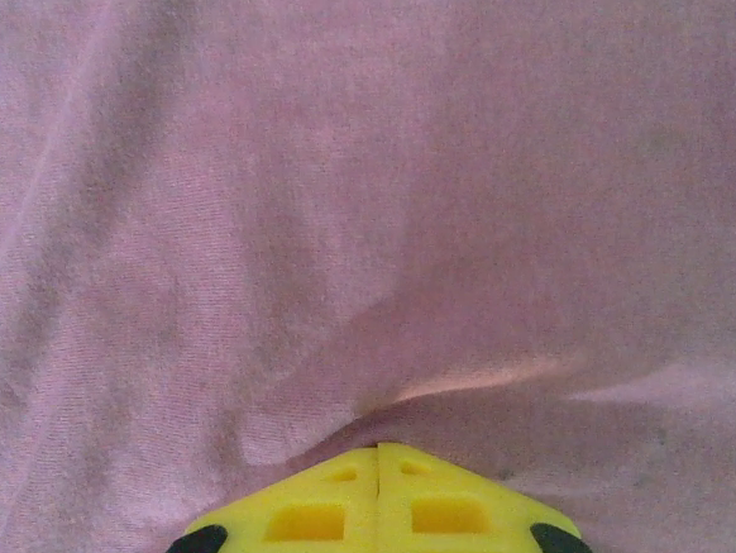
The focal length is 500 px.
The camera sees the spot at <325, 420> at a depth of 3.7 in.
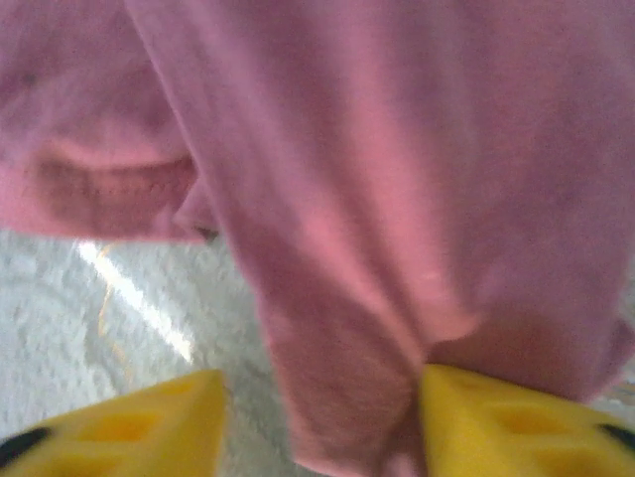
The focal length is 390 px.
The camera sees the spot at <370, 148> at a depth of 3.6 in.
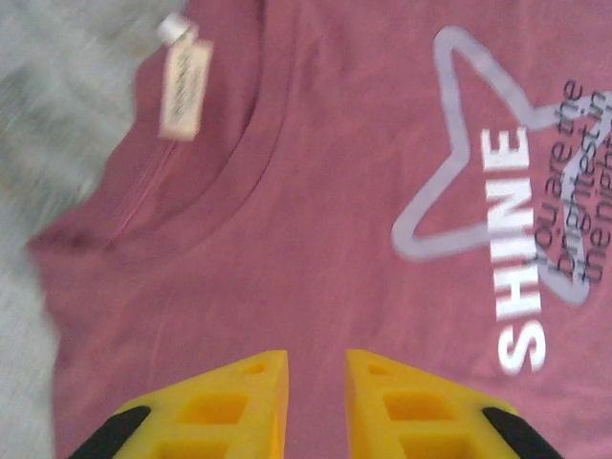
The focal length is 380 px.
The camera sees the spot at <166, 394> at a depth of 2.7 in.
